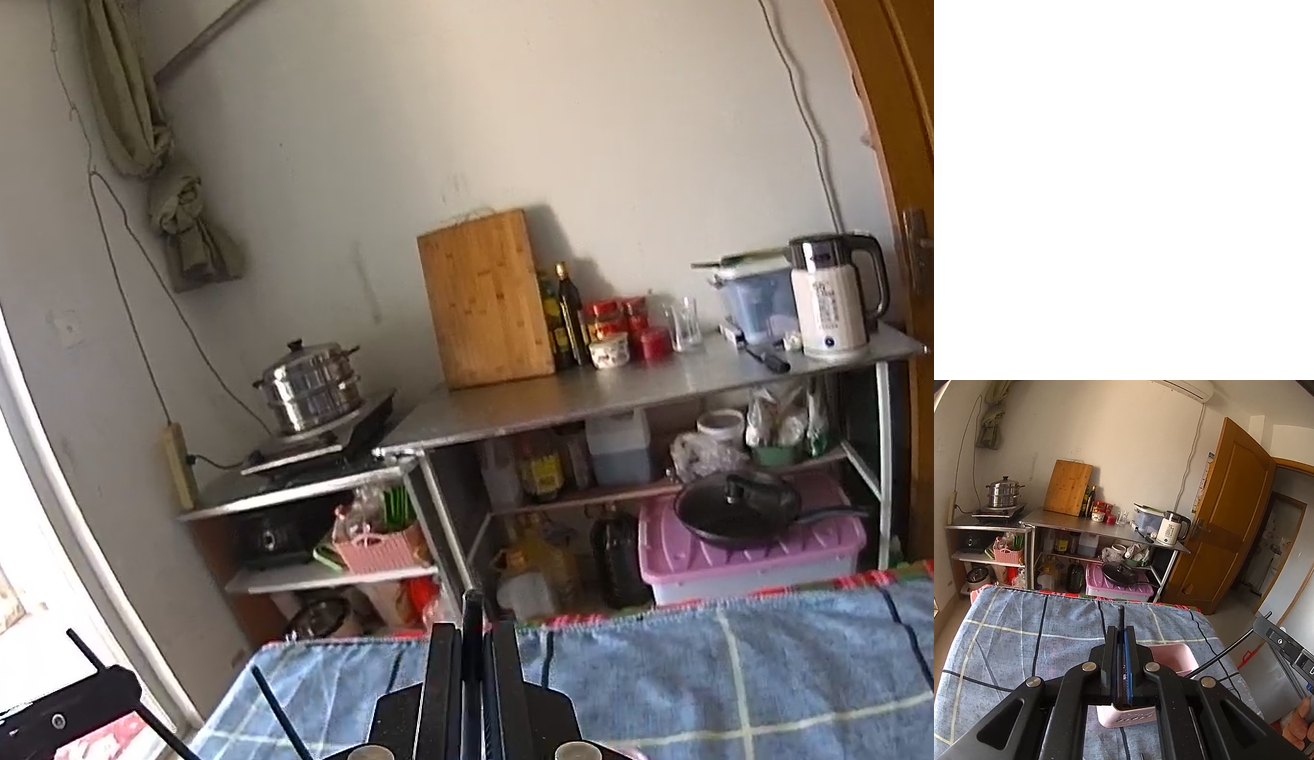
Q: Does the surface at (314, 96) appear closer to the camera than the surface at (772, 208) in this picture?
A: No
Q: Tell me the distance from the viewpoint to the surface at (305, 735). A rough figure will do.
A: 0.5 meters
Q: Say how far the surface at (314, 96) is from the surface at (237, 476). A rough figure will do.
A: 1.1 meters
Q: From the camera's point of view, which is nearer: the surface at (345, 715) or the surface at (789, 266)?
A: The surface at (345, 715)
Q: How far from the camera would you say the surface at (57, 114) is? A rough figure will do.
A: 1.3 meters
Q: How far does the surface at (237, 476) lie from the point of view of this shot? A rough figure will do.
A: 1.6 meters
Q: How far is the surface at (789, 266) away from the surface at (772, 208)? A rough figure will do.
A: 0.3 meters
